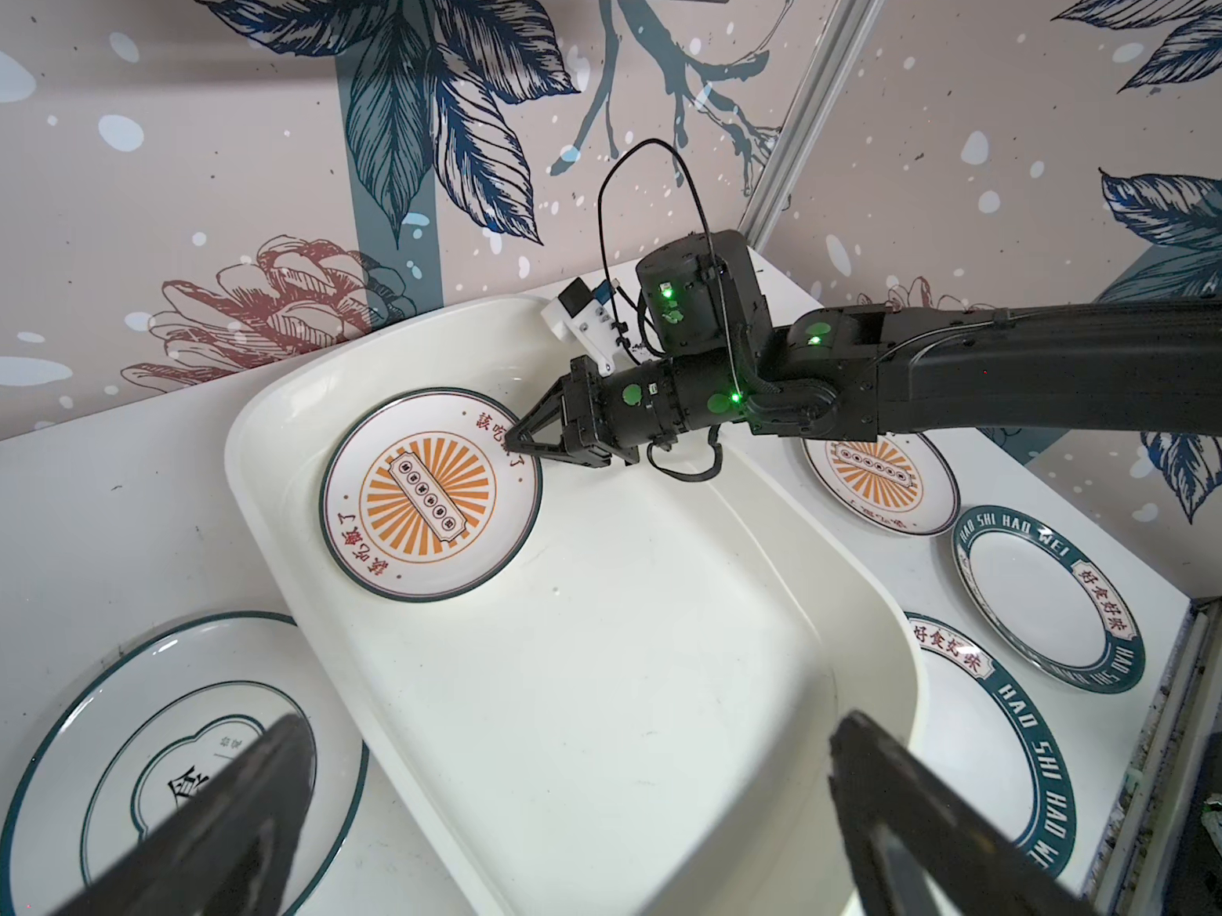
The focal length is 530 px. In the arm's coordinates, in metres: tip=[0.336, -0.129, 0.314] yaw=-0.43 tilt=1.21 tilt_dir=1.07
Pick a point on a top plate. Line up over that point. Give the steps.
Top plate: pixel (429, 499)
Where the gripper would land: (488, 873)
Gap right in the picture ≈ -0.067 m
Gap up in the picture ≈ 0.239 m
Picture right, in the arm's axes = (cos(yaw), sin(yaw)) = (cos(-0.43), sin(-0.43)) = (0.909, -0.417)
Picture up, in the arm's axes = (-sin(yaw), cos(yaw)) = (0.417, 0.909)
Move = gap right * picture right + gap up * picture up = -0.067 * (0.909, -0.417) + 0.239 * (0.417, 0.909) = (0.039, 0.245) m
Target = tip + move = (0.336, -0.129) + (0.039, 0.245) = (0.375, 0.116) m
Length of the move = sqrt(0.039^2 + 0.245^2) = 0.248 m
Lined up to begin with (within 0.02 m)? 0.248 >= 0.02, so no
